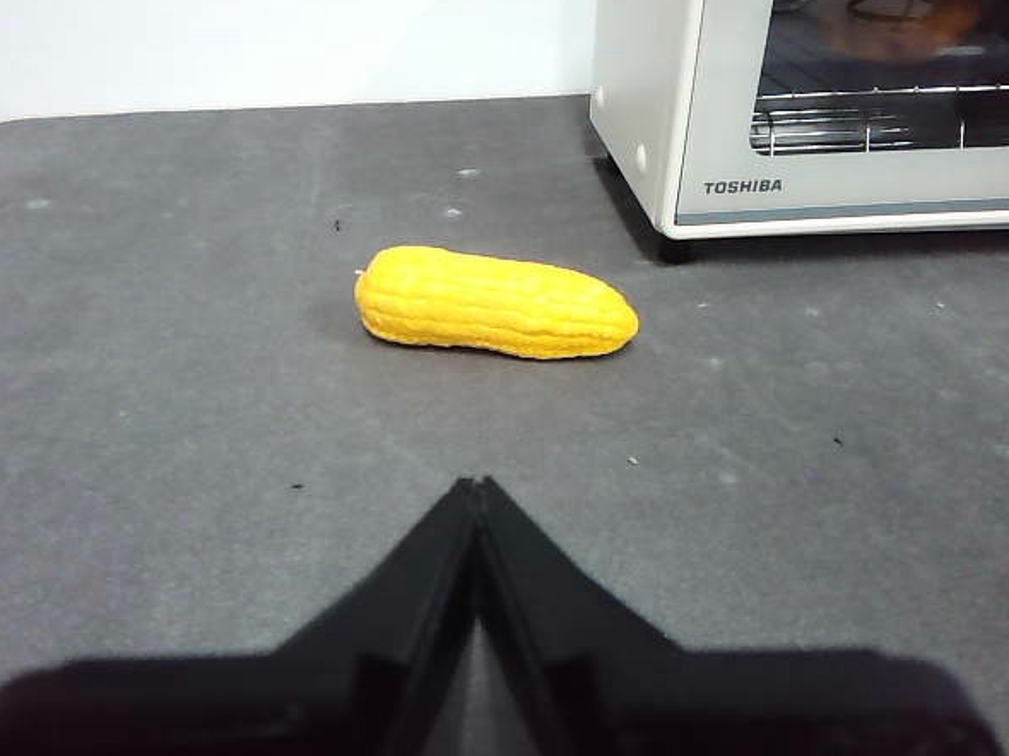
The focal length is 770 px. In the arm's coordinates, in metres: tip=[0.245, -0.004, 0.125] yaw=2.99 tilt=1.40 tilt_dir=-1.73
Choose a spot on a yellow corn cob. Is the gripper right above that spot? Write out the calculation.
Yellow corn cob: at (421, 295)
Spot straight below the gripper: below the picture
Error right in the picture ≈ -0.025 m
Error up in the picture ≈ 0.231 m
Picture right, in the arm's axes = (cos(yaw), sin(yaw)) = (cos(2.99), sin(2.99)) = (-0.989, 0.151)
Picture up, in the arm's axes = (-sin(yaw), cos(yaw)) = (-0.151, -0.989)
Move = error right * picture right + error up * picture up = -0.025 * (-0.989, 0.151) + 0.231 * (-0.151, -0.989) = (-0.010, -0.232) m
Target = tip + move = (0.245, -0.004) + (-0.010, -0.232) = (0.235, -0.236) m
Length of the move = sqrt((-0.010)^2 + (-0.232)^2) = 0.232 m
Lined up (within 0.02 m)? 0.232 >= 0.02, so no
